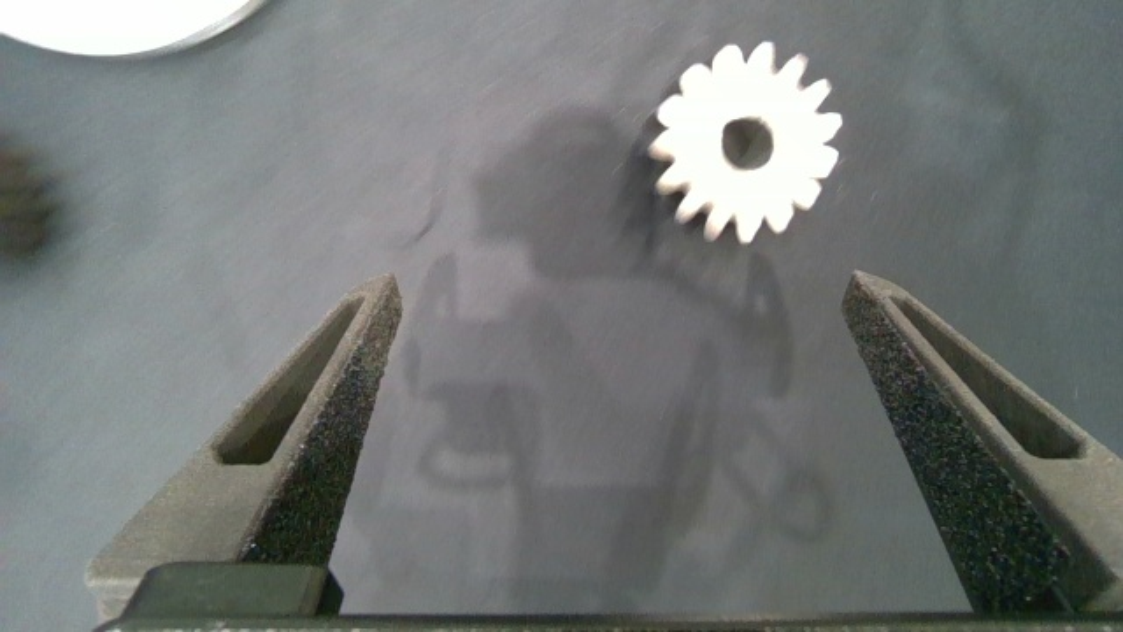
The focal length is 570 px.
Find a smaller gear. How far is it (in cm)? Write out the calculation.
Position in the image: (743, 146)
Edges: (683, 76), (805, 207)
Apparent span = √((805 - 683)² + (207 - 76)²) = 179 px
True span ≈ 5.3 cm
Depth = focal length × true span / apparent span = 570 × 5.3 / 179 = 16.9 cm
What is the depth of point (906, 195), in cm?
18.5
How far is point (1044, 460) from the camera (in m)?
0.075
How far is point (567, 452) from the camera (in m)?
0.209
